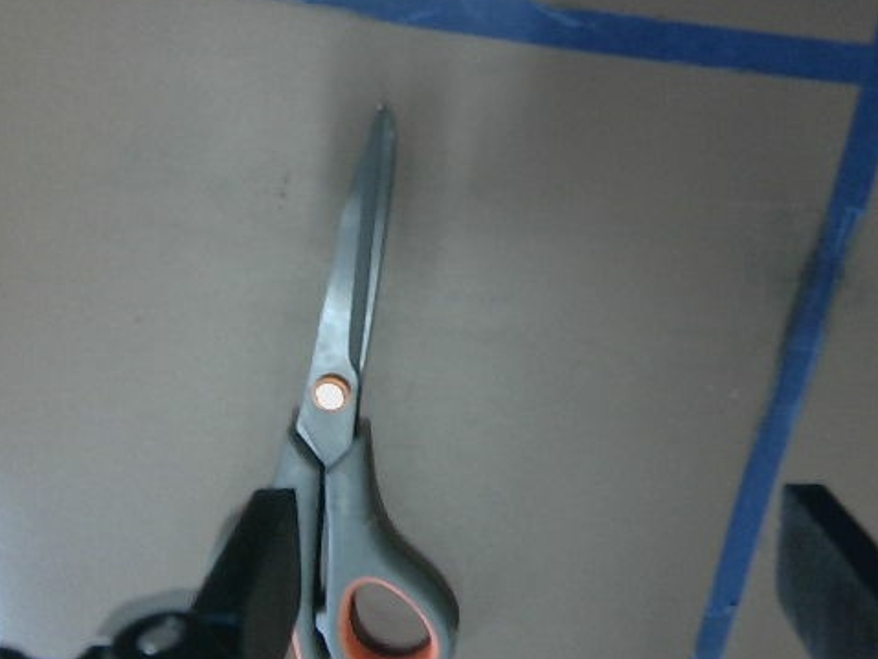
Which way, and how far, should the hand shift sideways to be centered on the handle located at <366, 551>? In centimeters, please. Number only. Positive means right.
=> -4.8
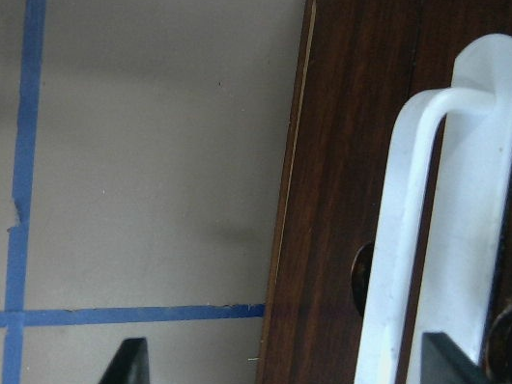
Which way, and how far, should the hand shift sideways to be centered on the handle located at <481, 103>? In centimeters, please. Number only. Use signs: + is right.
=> 6.7
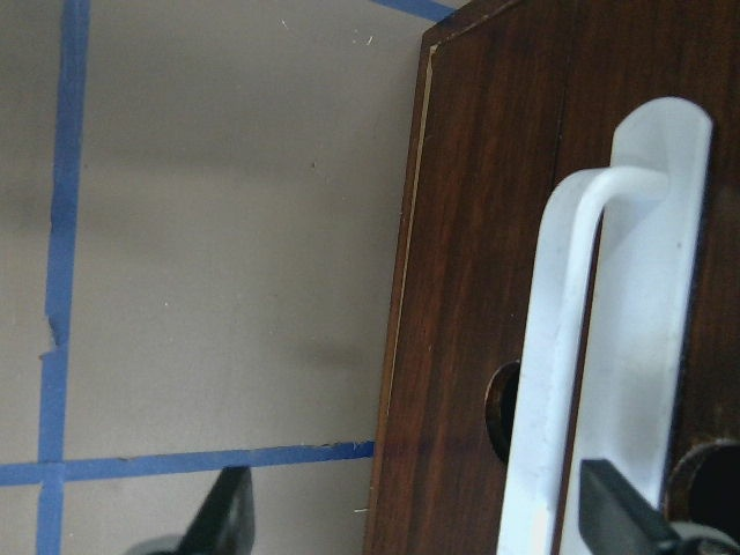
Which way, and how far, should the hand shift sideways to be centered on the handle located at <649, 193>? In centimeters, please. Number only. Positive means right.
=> 6.2
